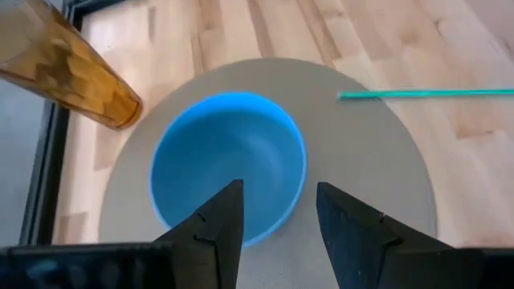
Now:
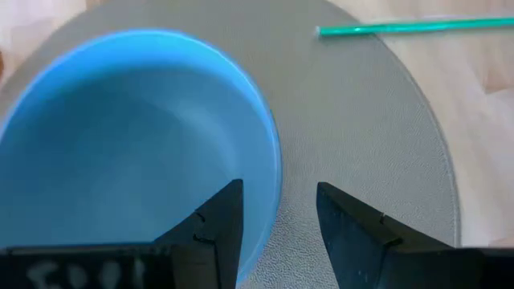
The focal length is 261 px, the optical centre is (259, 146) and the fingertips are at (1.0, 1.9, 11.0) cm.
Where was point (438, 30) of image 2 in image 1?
[423, 97]
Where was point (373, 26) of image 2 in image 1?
[377, 92]
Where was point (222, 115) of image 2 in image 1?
[275, 143]
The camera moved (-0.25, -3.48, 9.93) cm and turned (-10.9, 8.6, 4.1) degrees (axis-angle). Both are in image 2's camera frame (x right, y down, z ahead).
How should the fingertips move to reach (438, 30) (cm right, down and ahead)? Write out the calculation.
Match in image 1: (423, 97)
Lens distortion: small
With the camera's turn undone = (423, 97) rotated by (10.9, -8.6, -4.1) degrees = (375, 39)
Parallax in x = 375 - 438 = -63 px
Pixels from centre = 375 - 259 = 116 px
Depth = (focal length · move right - pixels from centre · move ahead) / parallax = (261 · (-0.25) - 116 · 9.93) / (-63) = (-65.25 - 1151.88) / (-63) = -1217.13 / (-63) = 19.3 cm
Right of the camera ≈ 13.4 cm
Down from the camera ≈ -8.8 cm
Offset = (right, down, depth) - fingertips = (13.4, -8.8, 19.3) - (1.0, 1.9, 11.0) = (12.4, -10.7, 8.3) cm
Would the fingertips close on that exact spot? no
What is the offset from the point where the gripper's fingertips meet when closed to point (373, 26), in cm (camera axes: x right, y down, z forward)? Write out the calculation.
Match in image 1: (377, 92)
Lens distortion: small
With the camera's turn undone = (377, 92) rotated by (10.9, -8.6, -4.1) degrees = (332, 35)
Parallax in x = 332 - 373 = -41 px
Pixels from centre = 332 - 259 = 73 px
Depth = (focal length · move right - pixels from centre · move ahead) / parallax = (261 · (-0.25) - 73 · 9.93) / (-41) = (-65.25 - 724.89) / (-41) = -790.14 / (-41) = 19.3 cm
Right of the camera = (x - centre x) · depth / focal length = (373 - 259) · 19.3 / 261 = 8.4 cm
Down from the camera = (y - centre y) · depth / focal length = (26 - 146) · 19.3 / 261 = -8.9 cm
Offset = (right, down, depth) - fingertips = (8.4, -8.9, 19.3) - (1.0, 1.9, 11.0) = (7.4, -10.8, 8.3) cm
Would the fingertips close on that exact spot? no
